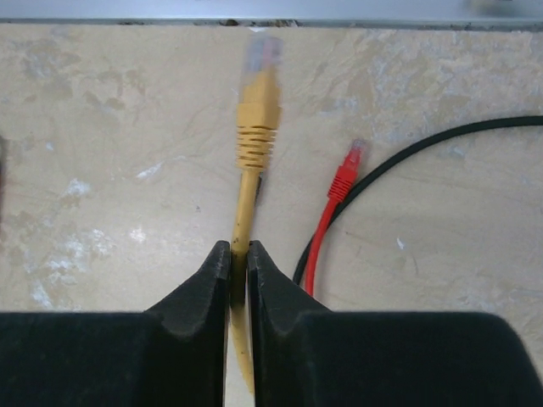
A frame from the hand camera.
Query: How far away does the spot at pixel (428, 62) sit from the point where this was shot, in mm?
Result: 252 millimeters.
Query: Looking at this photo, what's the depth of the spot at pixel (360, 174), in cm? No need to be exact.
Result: 26 centimeters, roughly.
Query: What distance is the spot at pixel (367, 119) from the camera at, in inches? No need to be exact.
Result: It's roughly 10 inches from the lens.
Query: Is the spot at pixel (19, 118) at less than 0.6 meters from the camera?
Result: yes
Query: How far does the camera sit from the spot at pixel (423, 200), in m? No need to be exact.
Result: The camera is 0.25 meters from the spot at pixel (423, 200).
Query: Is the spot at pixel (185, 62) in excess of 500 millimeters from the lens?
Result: no
